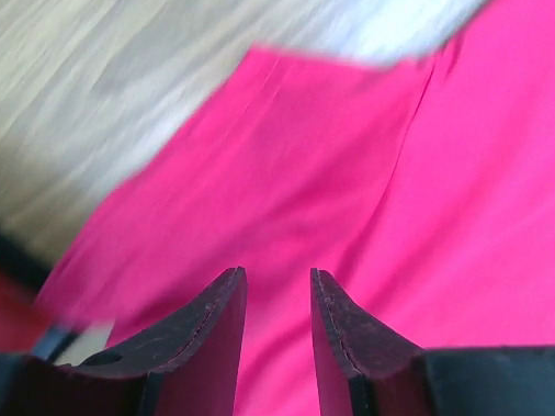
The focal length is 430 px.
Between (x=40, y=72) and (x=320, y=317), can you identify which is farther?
(x=40, y=72)

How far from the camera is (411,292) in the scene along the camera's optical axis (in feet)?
0.684

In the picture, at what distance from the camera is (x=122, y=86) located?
0.183 meters

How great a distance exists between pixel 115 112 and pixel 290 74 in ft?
0.248

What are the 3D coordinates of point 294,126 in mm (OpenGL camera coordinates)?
(7, 35, -188)

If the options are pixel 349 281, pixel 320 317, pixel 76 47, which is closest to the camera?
pixel 320 317

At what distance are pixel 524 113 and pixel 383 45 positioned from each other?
0.241 feet

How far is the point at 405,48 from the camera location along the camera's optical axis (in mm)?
188

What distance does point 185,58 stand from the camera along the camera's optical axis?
18.3 cm

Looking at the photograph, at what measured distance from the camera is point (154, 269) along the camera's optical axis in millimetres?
189

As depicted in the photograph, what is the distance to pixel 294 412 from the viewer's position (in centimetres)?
21.7

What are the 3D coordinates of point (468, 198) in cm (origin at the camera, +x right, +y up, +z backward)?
(9.1, 0.5, -20.1)

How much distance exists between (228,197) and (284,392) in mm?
105

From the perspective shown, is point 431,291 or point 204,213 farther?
point 431,291

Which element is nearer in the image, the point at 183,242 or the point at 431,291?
the point at 183,242

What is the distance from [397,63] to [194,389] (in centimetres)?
16.2

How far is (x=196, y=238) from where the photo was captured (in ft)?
0.618

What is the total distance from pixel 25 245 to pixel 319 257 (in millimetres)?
132

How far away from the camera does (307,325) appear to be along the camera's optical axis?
207 millimetres

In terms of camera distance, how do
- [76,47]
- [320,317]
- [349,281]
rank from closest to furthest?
[320,317] < [76,47] < [349,281]

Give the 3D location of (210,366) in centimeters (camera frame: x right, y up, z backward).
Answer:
(-1.4, -3.4, -9.1)

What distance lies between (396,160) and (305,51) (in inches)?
2.45

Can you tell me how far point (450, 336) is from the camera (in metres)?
0.215
